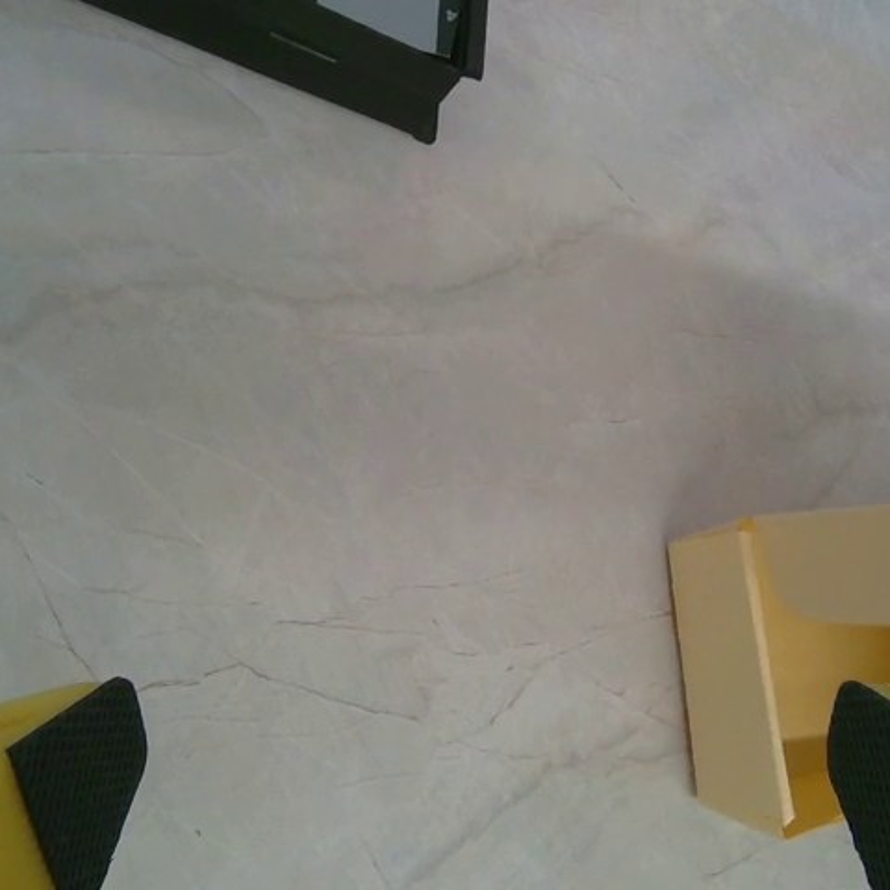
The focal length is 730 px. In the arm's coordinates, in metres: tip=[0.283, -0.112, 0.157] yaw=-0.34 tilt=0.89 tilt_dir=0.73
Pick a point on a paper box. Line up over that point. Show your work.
Paper box: at (796, 603)
Where the gripper would land: (235, 694)
Gap right in the picture ≈ 0.163 m
Gap up in the picture ≈ 0.027 m
Picture right, in the arm's axes = (cos(yaw), sin(yaw)) = (cos(-0.34), sin(-0.34)) = (0.943, -0.333)
Picture up, in the arm's axes = (-sin(yaw), cos(yaw)) = (0.333, 0.943)
Move = gap right × picture right + gap up × picture up = 0.163 × (0.943, -0.333) + 0.027 × (0.333, 0.943) = (0.163, -0.029) m
Goal = tip + move = (0.283, -0.112) + (0.163, -0.029) = (0.446, -0.141) m
Distance to move = √(0.163² + (-0.029)²) = 0.166 m
Lined up before moving (within 0.02 m)? 0.166 ≥ 0.02, so no
